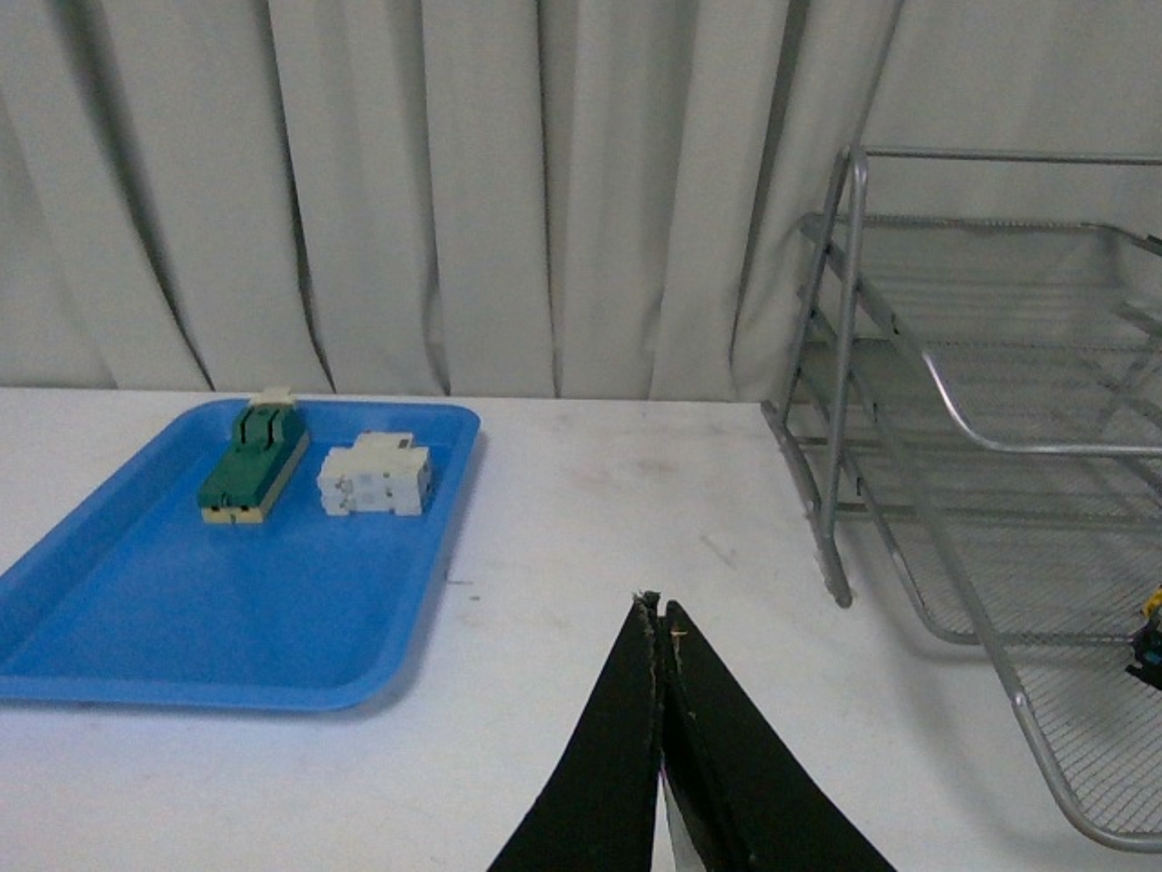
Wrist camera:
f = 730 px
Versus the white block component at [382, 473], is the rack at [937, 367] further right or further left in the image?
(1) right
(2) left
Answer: 1
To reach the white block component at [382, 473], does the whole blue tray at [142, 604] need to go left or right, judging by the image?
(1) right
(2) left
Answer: 1
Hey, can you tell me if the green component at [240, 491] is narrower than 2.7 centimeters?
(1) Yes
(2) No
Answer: 2
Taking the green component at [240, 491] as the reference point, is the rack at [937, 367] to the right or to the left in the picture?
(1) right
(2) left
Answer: 1
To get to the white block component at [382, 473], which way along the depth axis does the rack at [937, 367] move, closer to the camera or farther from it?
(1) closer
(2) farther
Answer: 2
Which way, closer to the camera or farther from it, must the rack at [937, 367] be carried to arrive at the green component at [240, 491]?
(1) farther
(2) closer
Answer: 1
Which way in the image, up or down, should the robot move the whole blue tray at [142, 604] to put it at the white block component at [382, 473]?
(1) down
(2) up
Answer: 2
